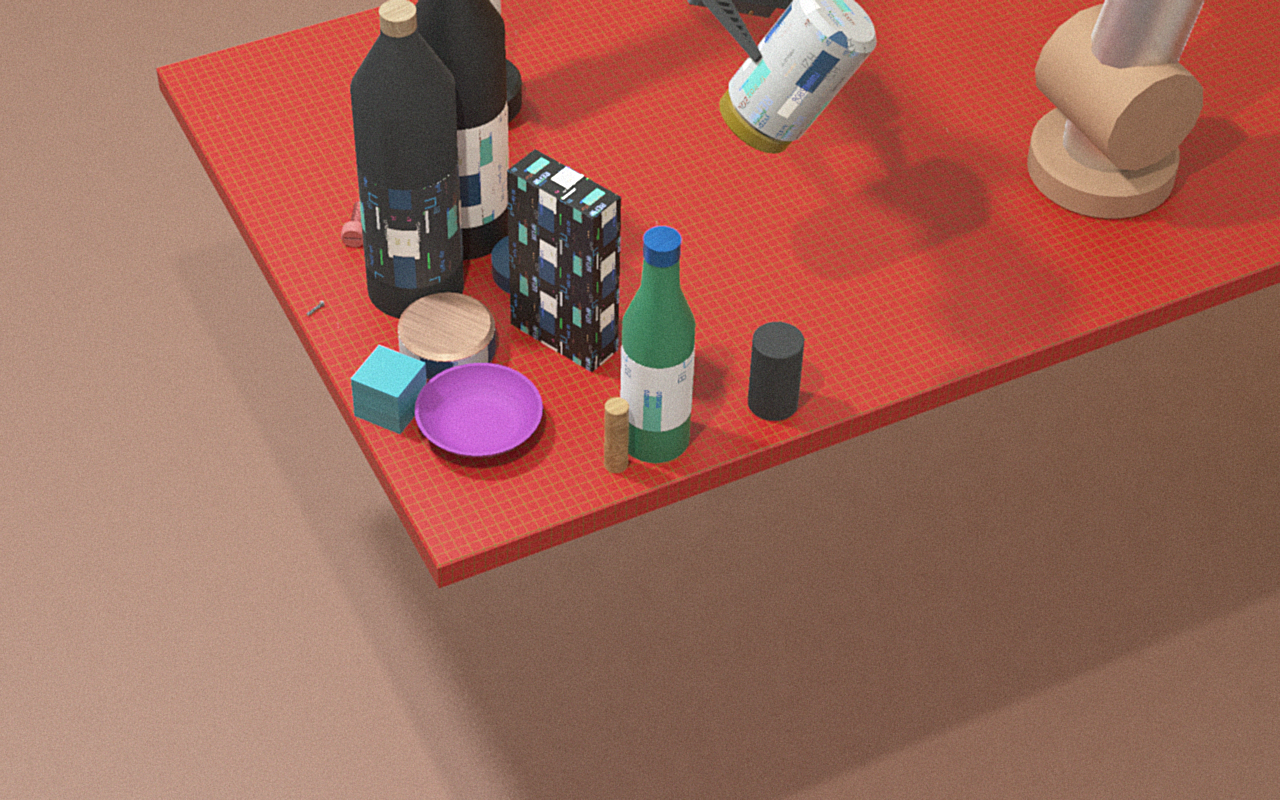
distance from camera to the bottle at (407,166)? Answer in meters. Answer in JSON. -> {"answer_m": 1.97}
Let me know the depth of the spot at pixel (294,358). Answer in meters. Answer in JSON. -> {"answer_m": 3.20}
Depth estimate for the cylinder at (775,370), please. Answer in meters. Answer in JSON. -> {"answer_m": 1.98}
